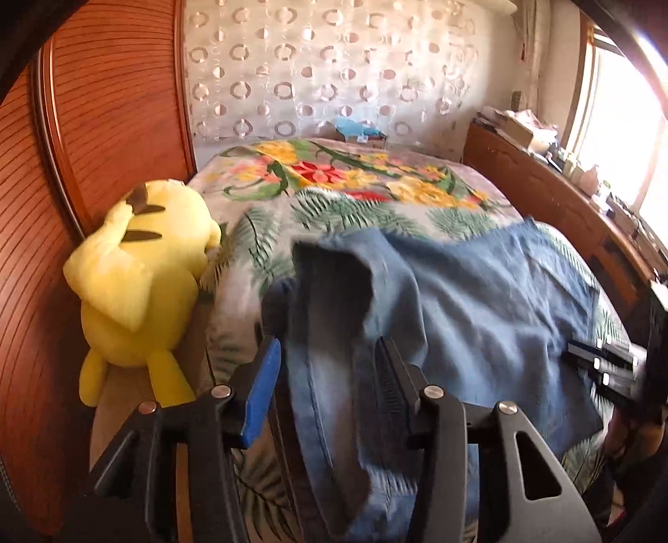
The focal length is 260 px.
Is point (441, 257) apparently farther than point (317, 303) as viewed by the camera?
Yes

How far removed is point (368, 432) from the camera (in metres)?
0.126

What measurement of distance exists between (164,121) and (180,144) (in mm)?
164

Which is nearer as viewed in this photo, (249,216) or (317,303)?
(317,303)

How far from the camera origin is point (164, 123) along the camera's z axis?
66.7 cm

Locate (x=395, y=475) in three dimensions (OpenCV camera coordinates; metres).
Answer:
(0.038, 0.108, 0.110)

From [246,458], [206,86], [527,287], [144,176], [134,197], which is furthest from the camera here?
[206,86]

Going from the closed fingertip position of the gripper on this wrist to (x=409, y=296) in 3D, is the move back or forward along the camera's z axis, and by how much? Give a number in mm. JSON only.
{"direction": "forward", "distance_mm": 37}

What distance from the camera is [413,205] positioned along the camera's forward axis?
0.385 m

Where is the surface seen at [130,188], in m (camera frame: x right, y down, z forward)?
(-0.569, -0.268, 0.548)

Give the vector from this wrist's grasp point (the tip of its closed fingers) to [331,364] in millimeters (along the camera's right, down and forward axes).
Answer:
(2, 17, 23)

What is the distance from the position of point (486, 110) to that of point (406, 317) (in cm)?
232.6

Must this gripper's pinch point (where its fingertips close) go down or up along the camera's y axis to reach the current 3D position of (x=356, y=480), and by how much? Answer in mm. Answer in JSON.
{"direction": "down", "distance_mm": 75}

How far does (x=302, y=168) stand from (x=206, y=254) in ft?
2.254

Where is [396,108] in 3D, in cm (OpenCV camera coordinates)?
(52.7, -132.9, 161.6)

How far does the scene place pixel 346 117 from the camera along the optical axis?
167.6cm

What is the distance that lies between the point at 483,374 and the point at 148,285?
42.8 cm

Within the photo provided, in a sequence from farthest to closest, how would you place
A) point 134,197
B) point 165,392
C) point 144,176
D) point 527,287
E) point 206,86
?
point 206,86 > point 144,176 > point 134,197 > point 165,392 > point 527,287

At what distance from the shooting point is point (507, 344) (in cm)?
18.8

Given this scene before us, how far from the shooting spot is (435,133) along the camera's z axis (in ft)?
5.685

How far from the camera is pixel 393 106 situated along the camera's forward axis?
5.278 ft

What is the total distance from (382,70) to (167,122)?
1547 mm

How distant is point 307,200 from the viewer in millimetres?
367

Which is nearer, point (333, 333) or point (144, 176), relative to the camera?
point (333, 333)

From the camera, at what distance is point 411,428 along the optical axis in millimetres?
64

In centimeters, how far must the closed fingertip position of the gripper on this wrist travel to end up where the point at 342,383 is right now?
3.3

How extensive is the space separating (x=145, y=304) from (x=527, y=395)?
1.528ft
